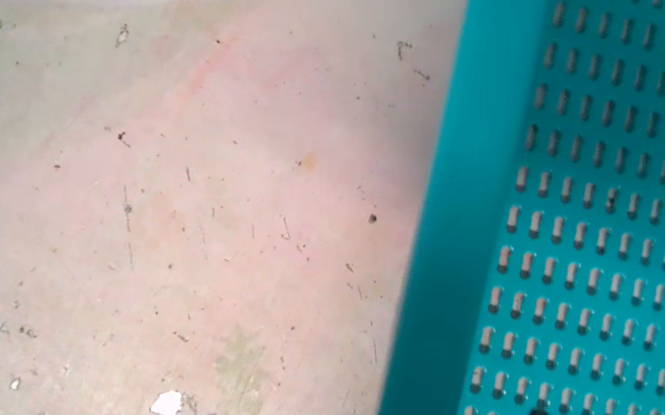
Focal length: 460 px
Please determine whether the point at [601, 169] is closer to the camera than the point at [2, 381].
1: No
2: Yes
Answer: 2: Yes
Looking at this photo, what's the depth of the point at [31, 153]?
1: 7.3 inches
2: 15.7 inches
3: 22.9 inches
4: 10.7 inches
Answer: 1: 7.3 inches
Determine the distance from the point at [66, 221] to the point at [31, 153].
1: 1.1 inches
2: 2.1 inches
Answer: 1: 1.1 inches
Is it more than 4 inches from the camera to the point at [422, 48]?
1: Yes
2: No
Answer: 1: Yes
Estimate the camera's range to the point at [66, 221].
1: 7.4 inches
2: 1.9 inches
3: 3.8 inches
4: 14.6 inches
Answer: 1: 7.4 inches
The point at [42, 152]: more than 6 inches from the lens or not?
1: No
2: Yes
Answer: 2: Yes
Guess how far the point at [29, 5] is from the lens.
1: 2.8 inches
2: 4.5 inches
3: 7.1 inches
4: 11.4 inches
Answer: 3: 7.1 inches
